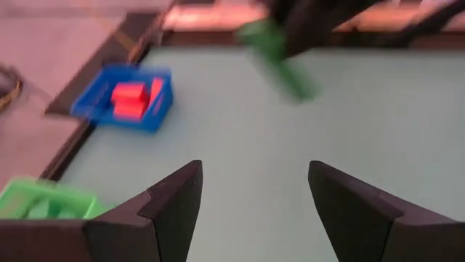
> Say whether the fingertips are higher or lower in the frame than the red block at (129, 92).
lower
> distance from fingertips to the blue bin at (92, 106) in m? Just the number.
0.425
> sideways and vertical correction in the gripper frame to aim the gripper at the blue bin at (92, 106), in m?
left 0.273; down 0.045
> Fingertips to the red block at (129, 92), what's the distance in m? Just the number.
0.395
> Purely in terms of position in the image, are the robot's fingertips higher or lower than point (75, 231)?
higher
